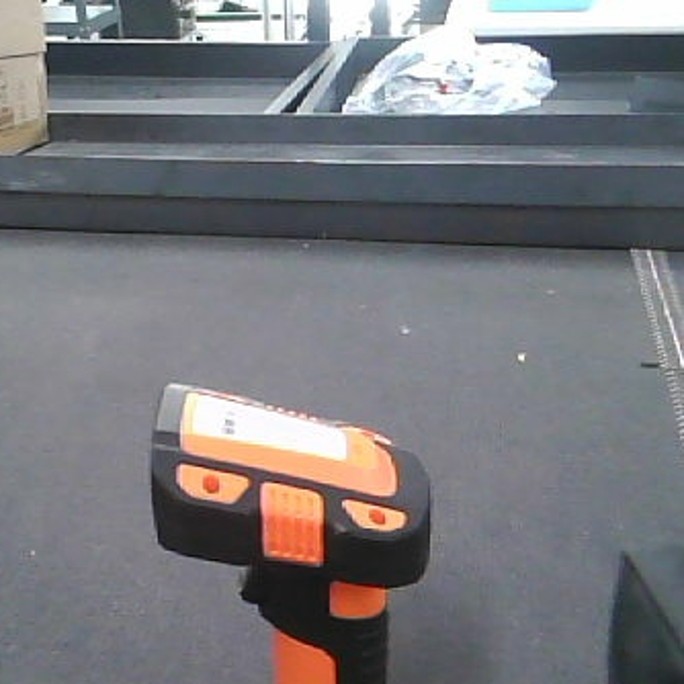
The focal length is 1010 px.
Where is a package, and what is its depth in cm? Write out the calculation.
Position in the image: (439, 72)
Edges: (373, 69), (549, 69)
Size in pixels = 549 - 373 = 176 px
True size ≈ 29.2 cm
Distance from the camera = focal length × true size / size in pixels = 1010 × 29.2 / 176 = 167.6 cm
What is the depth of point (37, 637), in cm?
52.5
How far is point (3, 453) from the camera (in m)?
0.681
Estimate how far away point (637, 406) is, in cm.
68.3
